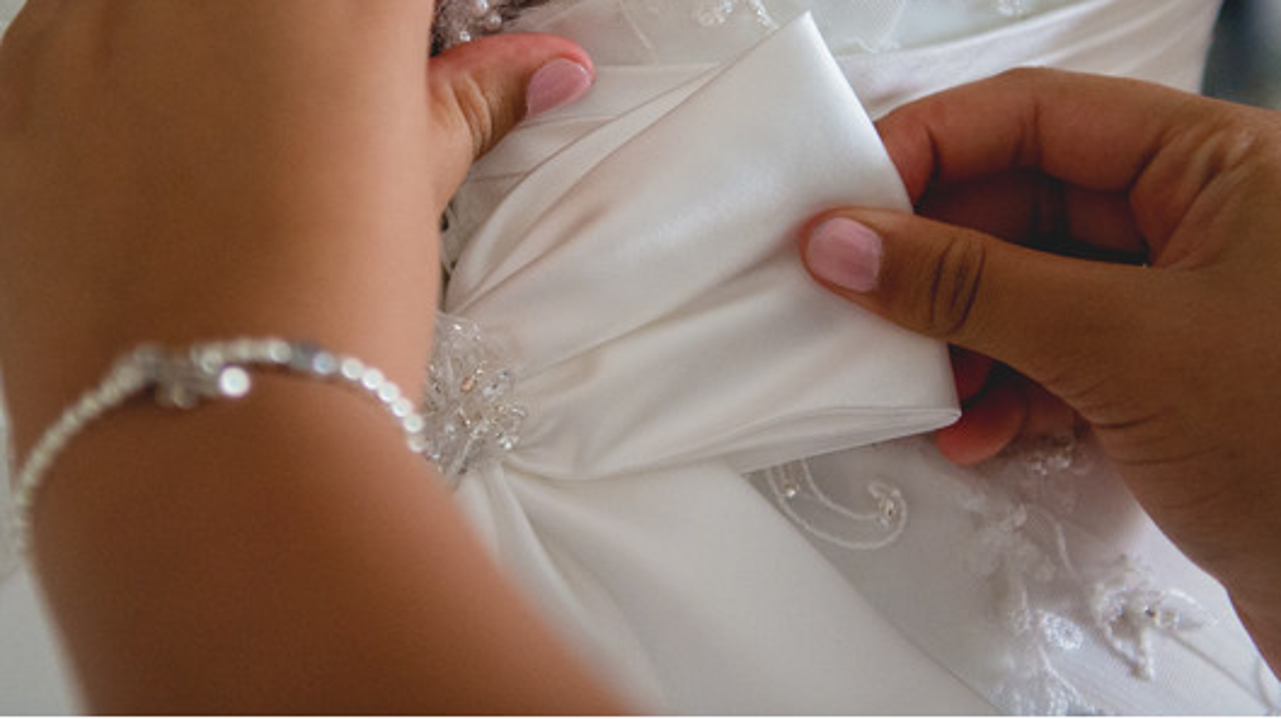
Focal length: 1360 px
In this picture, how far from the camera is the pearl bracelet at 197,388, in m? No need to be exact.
about 0.22 metres
